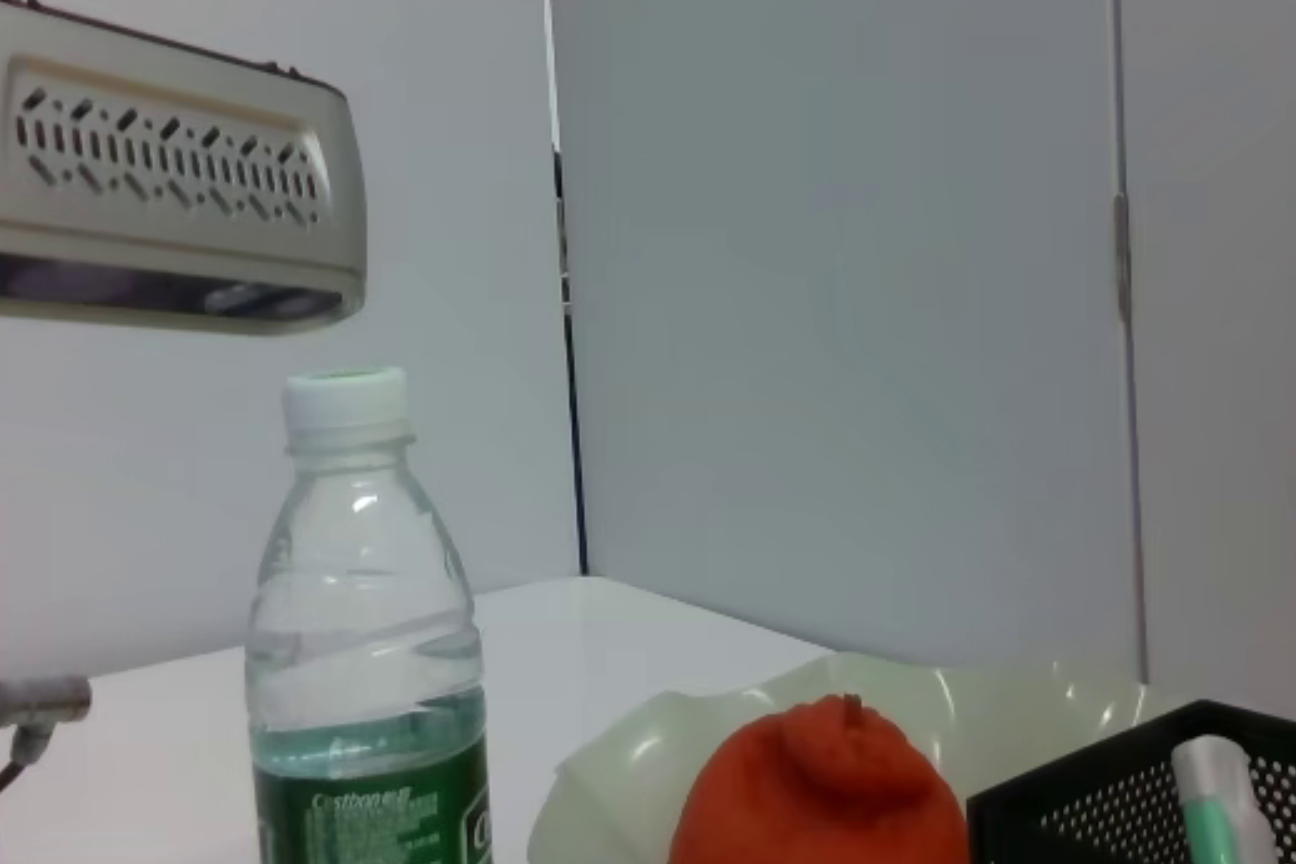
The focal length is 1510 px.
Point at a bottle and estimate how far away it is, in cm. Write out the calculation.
Location: (365, 702)
Endpoints: (247, 645), (477, 632)
Size in the image = √((477 − 247)² + (645 − 632)²) = 230 px
Physical size ≈ 5.7 cm
Depth = focal length × physical size ÷ size in the image = 1510 × 5.7 ÷ 230 = 37.4 cm
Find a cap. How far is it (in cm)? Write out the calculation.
Location: (350, 408)
Endpoints: (286, 417), (405, 402)
Size in the image = √((405 − 286)² + (417 − 402)²) = 120 px
Physical size ≈ 2.9 cm
Depth = focal length × physical size ÷ size in the image = 1510 × 2.9 ÷ 120 = 36.5 cm
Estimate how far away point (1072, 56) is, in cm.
58.6
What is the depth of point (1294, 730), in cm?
29.1
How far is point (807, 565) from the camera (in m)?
0.740
